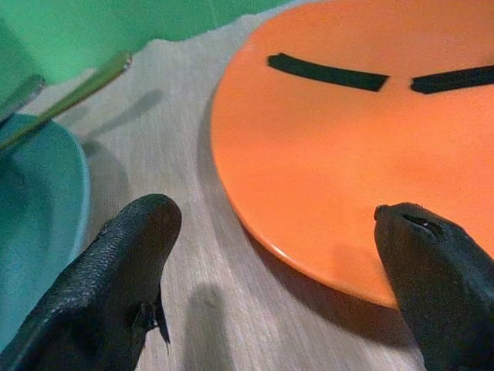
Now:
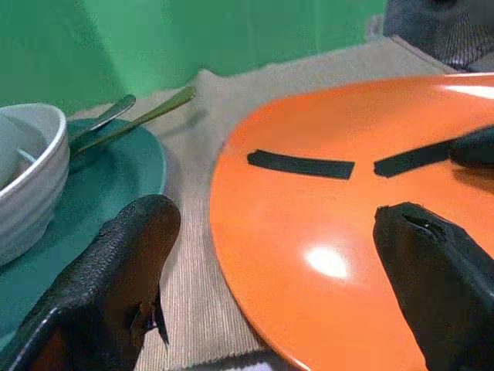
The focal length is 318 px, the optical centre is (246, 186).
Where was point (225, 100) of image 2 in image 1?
[185, 72]
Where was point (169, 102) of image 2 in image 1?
[92, 80]
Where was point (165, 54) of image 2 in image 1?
[95, 16]
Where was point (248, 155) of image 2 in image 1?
moved
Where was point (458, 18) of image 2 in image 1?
out of view
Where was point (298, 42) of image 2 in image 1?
out of view
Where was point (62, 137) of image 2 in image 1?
out of view
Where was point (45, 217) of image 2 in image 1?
out of view
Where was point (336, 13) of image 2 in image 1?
out of view
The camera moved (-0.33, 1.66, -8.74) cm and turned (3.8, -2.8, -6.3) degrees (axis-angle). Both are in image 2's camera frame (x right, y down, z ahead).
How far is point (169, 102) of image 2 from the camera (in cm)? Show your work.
Same point in image 1: (92, 80)
Lens distortion: small
Without the rotation = (92, 80) rotated by (-3.8, 2.8, 6.3) degrees = (124, 90)
Parallax in x = 124 - 169 = -45 px
Pixels from centre = 124 - 246 = -122 px
Depth = (focal length · move right - pixels from centre · move ahead) / parallax = (318 · (-0.33) - (-122) · (-8.74)) / (-45) = (-104.94 - 1066.28) / (-45) = -1171.22 / (-45) = 26.0 cm
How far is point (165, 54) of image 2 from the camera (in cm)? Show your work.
Same point in image 1: (95, 16)
Lens distortion: small
Without the rotation = (95, 16) rotated by (-3.8, 2.8, 6.3) degrees = (135, 32)
Parallax in x = 135 - 165 = -30 px
Pixels from centre = 135 - 246 = -111 px
Depth = (focal length · move right - pixels from centre · move ahead) / parallax = (318 · (-0.33) - (-111) · (-8.74)) / (-30) = (-104.94 - 970.14) / (-30) = -1075.08 / (-30) = 35.8 cm
